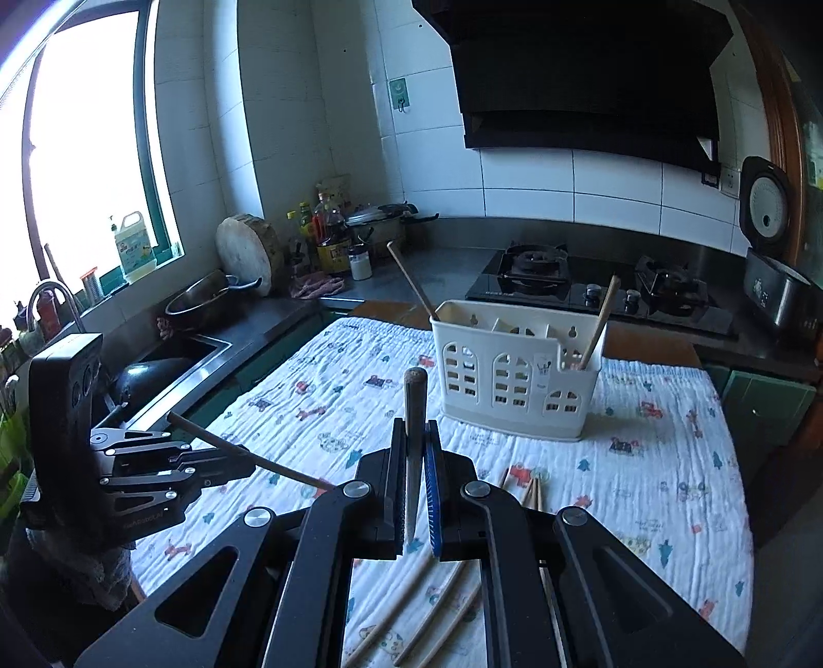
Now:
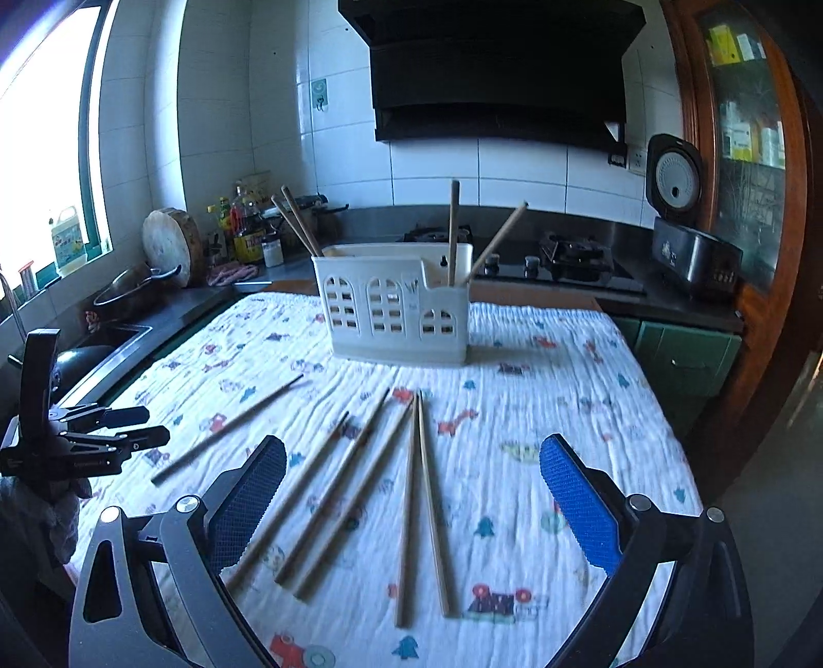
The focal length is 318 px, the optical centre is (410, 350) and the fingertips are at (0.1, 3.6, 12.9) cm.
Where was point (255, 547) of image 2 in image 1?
[374, 633]
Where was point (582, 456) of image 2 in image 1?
[674, 550]
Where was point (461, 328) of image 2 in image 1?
[584, 408]
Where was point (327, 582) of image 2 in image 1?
[443, 666]
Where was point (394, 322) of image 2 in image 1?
[518, 398]
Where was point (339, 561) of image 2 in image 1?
[456, 648]
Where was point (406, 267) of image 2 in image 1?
[540, 348]
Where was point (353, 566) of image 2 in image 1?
[467, 653]
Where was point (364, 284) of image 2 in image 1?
[491, 358]
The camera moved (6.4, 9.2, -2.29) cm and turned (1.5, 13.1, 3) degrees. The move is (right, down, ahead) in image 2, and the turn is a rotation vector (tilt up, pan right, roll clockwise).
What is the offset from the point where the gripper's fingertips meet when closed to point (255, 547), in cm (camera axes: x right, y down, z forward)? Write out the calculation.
Match in image 1: (374, 633)
Lens distortion: too large to triangulate
Estimated depth ≈ 19.5 cm
Right of the camera ≈ -12.3 cm
Down from the camera ≈ 15.8 cm
Offset = (right, down, depth) − fingertips = (-12.3, 15.8, 19.5) − (0.1, 3.6, 12.9) = (-12.4, 12.2, 6.6) cm
Would the fingertips close on that exact spot? no
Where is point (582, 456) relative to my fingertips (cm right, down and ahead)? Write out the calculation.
Match in image 1: (674, 550)
Lens distortion: too large to triangulate
Estimated depth ≈ 25.7 cm
Right of the camera ≈ 16.4 cm
Down from the camera ≈ 10.1 cm
Offset = (right, down, depth) − fingertips = (16.4, 10.1, 25.7) − (0.1, 3.6, 12.9) = (16.3, 6.5, 12.8) cm
Would the fingertips close on that exact spot? no
